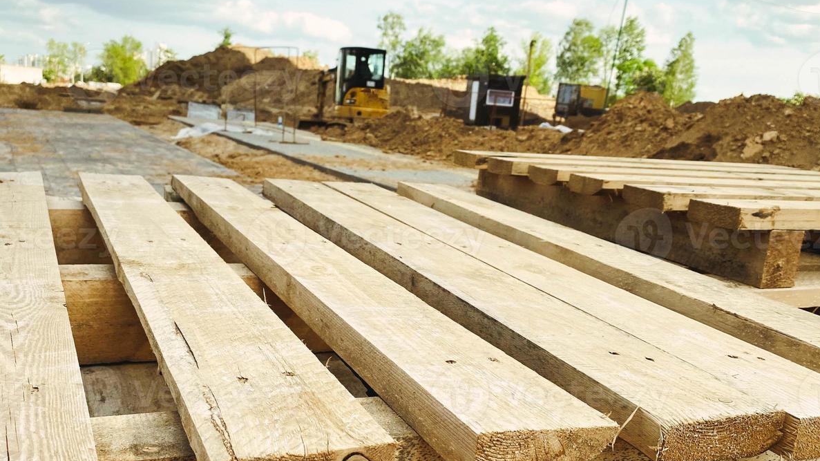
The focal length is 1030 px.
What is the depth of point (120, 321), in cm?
143.0
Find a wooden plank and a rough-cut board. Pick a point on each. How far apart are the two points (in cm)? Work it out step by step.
Wooden plank: pixel (549, 335), depth ≈ 132.7 cm
Rough-cut board: pixel (650, 323), depth ≈ 136.7 cm
Difference in the image plane ≈ 13.9 cm
Depth difference = 136.7 - 132.7 = 4.0 cm
Total distance = sqrt(difference in the image plane^2 + depth difference^2) = sqrt(13.9^2 + 4.0^2) = 14.5 cm
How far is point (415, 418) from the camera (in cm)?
126.2
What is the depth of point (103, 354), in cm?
143.8
